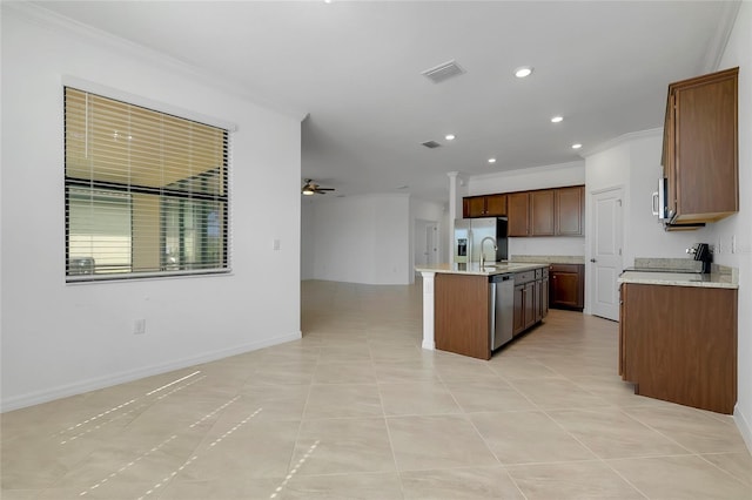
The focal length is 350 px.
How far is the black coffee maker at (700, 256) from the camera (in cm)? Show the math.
Opposite edges: (703, 242), (703, 273)
Actual size: about 30.3 cm
Apparent size = 273 - 242 = 31 px
Depth = focal length * actual size / apparent size = 350 * 30.3 / 31 = 342.1 cm
